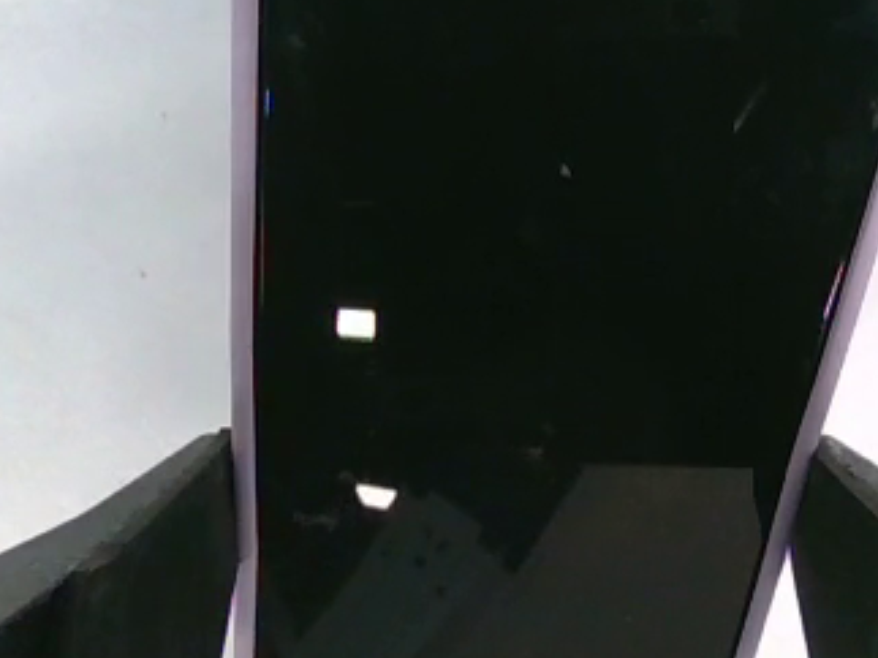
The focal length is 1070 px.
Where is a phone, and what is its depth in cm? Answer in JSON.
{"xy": [583, 80], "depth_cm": 11.6}
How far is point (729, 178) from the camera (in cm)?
12.0
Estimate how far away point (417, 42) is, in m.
0.114
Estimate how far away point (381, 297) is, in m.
0.127
